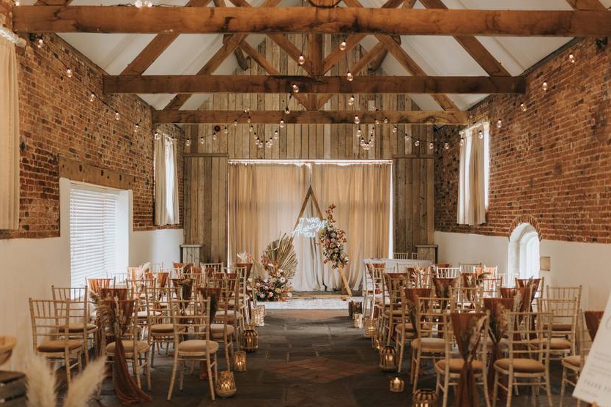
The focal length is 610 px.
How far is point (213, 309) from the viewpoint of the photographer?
6722 millimetres

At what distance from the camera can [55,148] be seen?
25.1 ft

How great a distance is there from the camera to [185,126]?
1526 cm

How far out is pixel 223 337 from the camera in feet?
23.2

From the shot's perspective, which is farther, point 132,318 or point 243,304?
point 243,304

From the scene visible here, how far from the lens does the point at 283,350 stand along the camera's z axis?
316 inches

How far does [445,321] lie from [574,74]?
432 cm

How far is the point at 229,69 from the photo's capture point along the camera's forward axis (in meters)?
14.8

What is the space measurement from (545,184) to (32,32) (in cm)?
695

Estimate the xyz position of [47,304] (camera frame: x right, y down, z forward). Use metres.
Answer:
(-3.06, 1.20, 7.26)

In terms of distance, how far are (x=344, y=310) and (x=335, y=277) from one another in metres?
3.33

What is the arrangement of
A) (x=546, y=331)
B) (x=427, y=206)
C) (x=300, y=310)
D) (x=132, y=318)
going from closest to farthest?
(x=546, y=331)
(x=132, y=318)
(x=300, y=310)
(x=427, y=206)

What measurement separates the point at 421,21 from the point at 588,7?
1944mm

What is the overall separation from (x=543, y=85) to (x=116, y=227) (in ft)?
23.7

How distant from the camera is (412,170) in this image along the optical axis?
15014 mm

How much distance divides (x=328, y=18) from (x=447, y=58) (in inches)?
213

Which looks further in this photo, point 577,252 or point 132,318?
point 577,252

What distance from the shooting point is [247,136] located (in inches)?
593

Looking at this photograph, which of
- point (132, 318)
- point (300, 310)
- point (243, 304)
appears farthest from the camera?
point (300, 310)

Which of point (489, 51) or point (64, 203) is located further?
point (489, 51)

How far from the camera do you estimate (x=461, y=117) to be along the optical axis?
12.3 metres

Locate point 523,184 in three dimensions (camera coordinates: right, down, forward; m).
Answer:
(3.43, -0.31, 9.51)

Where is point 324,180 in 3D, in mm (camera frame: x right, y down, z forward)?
(468, -577, 15193)
